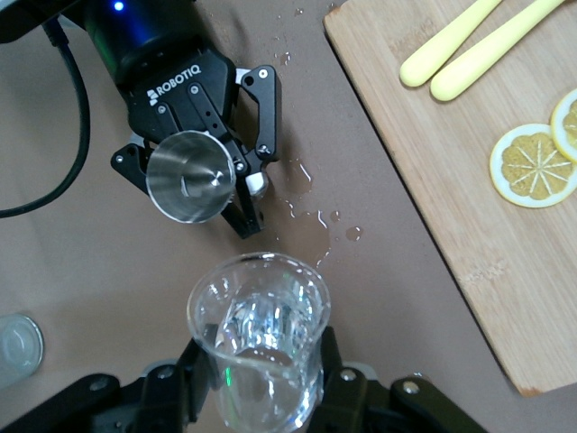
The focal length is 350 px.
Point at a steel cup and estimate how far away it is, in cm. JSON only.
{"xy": [190, 175], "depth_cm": 17.7}
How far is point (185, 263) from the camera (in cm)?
33.4
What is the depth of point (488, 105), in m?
0.25
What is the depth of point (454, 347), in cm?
27.5
